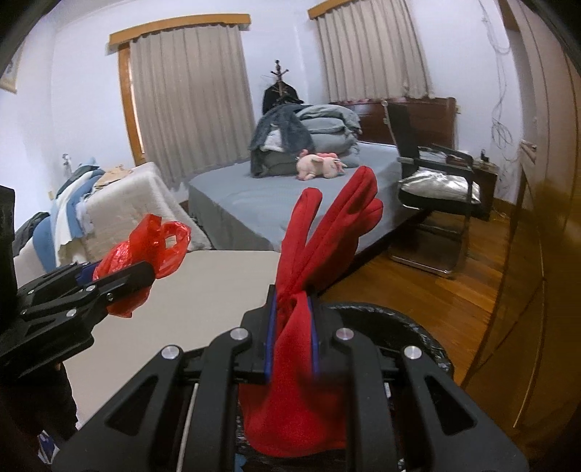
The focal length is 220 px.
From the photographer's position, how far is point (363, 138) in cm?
248.0

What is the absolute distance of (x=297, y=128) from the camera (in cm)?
143.0

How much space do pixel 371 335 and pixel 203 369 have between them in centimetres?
39.2

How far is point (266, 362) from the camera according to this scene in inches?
2.66

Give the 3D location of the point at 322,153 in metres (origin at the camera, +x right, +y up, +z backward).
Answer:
(0.193, 0.539, -1.335)

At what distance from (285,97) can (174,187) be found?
1.81 meters

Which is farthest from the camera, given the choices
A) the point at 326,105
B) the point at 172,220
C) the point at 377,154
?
the point at 377,154

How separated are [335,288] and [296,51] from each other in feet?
11.27

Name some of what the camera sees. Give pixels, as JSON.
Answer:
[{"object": "red cloth", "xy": [319, 232]}]

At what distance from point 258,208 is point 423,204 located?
0.83m

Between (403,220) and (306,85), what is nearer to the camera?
(403,220)

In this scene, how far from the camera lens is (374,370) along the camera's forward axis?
0.194 feet

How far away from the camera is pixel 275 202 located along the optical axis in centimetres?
106.5

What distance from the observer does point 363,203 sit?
0.359 ft

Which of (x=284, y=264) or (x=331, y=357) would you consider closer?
(x=331, y=357)

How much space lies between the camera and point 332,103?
2568mm

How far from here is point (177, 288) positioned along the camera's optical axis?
1.749 ft

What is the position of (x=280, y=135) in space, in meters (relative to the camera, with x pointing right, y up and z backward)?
(-0.077, 0.716, -1.444)
